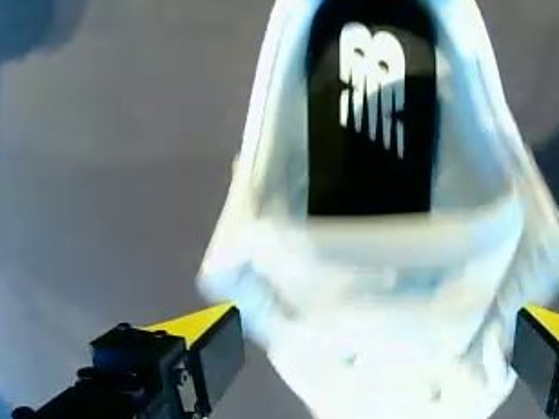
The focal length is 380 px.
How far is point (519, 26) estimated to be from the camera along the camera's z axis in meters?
0.167

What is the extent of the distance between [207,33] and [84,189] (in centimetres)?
14.4

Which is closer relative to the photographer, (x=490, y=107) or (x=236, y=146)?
(x=490, y=107)

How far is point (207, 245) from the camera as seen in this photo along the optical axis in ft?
0.783

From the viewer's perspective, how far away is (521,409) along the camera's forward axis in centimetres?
20.4

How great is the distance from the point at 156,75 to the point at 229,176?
84 millimetres

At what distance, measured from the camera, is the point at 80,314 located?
0.935 ft

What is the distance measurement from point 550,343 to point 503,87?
158 millimetres

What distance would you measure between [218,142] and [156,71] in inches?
2.59

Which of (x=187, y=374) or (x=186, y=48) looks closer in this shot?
(x=187, y=374)

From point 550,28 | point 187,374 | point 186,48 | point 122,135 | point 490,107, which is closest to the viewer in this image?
point 187,374

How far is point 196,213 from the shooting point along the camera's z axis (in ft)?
0.776

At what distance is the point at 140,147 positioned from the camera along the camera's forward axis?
0.241 m

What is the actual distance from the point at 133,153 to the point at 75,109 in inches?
2.70

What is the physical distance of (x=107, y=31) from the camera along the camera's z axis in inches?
9.32

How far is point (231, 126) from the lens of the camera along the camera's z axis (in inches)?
8.70

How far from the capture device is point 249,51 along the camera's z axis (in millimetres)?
211

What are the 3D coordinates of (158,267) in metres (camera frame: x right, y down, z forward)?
(-0.084, 0.040, 0.252)

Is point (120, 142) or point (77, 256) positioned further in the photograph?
point (77, 256)

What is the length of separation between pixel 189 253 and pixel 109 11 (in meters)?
0.180

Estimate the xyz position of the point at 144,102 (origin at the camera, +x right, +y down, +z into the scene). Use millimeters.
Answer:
(-92, -66, 235)

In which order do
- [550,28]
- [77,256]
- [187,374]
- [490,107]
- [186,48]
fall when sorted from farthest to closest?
[77,256] → [186,48] → [550,28] → [490,107] → [187,374]

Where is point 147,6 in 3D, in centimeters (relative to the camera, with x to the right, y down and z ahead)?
(-9.8, -13.2, 22.5)
